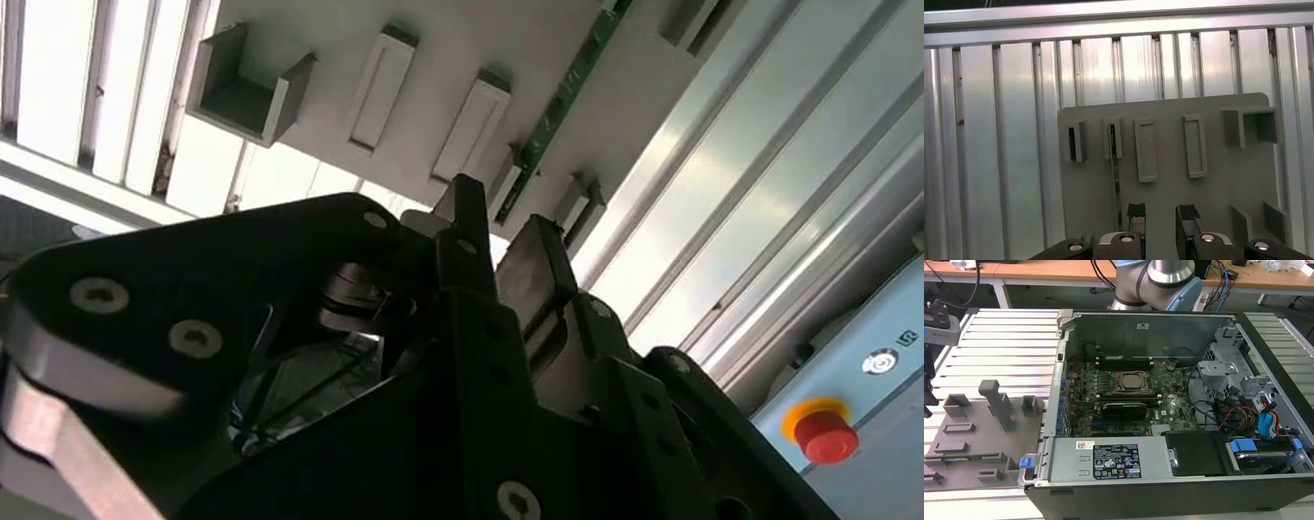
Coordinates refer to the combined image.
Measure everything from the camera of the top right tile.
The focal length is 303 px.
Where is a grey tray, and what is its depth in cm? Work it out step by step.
Position in the image: (1234, 182)
Edges: (1063, 198), (1274, 181)
Span in pixels = sqrt((1274 - 1063)^2 + (198 - 181)^2) = 212 px
Actual span ≈ 20.7 cm
Distance from the camera = focal length * actual span / span in pixels = 303 * 20.7 / 212 = 29.6 cm
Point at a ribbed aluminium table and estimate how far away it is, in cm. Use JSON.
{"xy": [976, 165], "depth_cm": 29.5}
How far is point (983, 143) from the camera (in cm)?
29.6
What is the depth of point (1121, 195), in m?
0.29
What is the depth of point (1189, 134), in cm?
28.7
